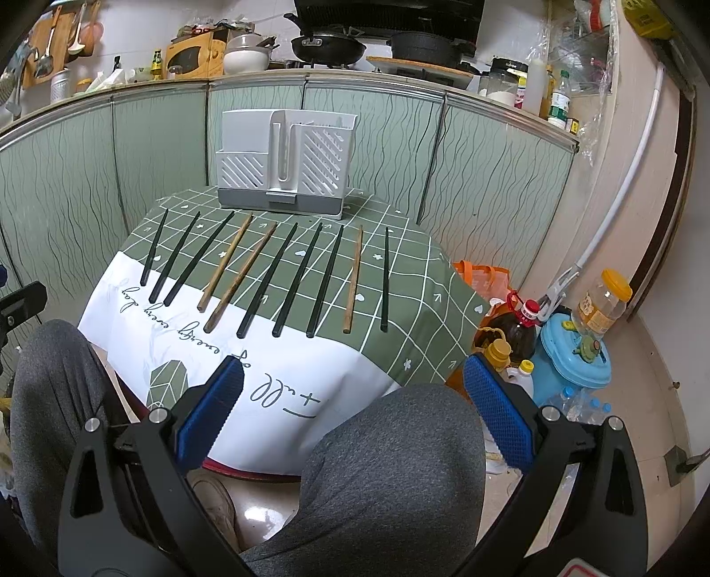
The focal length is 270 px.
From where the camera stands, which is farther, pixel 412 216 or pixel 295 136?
pixel 412 216

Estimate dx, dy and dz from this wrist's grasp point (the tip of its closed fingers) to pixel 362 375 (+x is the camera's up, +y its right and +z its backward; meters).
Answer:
(-0.053, 0.009, -0.127)

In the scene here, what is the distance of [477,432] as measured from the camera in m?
0.189

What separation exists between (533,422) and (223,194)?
52.3cm

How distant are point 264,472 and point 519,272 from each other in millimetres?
953

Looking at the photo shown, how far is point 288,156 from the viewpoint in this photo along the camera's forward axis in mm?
405

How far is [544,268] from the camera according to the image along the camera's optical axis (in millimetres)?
719

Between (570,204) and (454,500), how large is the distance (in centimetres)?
84.1

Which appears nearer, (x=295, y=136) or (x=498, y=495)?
(x=295, y=136)

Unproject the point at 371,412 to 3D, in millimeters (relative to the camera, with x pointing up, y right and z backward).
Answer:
(-110, 16, -215)

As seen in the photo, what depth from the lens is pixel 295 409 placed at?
0.692 feet

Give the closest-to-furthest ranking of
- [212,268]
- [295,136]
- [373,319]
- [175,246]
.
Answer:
[373,319]
[212,268]
[175,246]
[295,136]

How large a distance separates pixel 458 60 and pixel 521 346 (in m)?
1.037

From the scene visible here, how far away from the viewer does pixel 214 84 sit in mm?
761

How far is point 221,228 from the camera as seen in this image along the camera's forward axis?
398mm

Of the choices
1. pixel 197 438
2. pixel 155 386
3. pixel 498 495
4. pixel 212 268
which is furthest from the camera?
pixel 498 495

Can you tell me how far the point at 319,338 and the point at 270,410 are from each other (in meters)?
0.084

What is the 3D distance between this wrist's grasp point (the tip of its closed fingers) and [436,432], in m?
0.113

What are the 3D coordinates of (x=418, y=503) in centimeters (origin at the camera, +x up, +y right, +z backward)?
(-14.6, 4.4, -13.4)

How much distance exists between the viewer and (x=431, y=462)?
159 millimetres

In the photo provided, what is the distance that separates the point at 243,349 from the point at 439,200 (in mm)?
751

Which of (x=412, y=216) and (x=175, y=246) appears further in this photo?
(x=412, y=216)

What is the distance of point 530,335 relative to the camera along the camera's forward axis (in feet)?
1.876

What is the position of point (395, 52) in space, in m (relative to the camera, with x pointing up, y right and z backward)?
(0.919, 0.170, -0.782)

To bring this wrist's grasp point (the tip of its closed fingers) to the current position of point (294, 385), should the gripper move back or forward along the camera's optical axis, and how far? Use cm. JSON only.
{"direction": "forward", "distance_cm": 9.0}

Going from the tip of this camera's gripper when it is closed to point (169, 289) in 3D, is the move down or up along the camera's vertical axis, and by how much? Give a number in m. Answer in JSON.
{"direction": "up", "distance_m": 0.030}

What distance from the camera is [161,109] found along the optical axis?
630mm
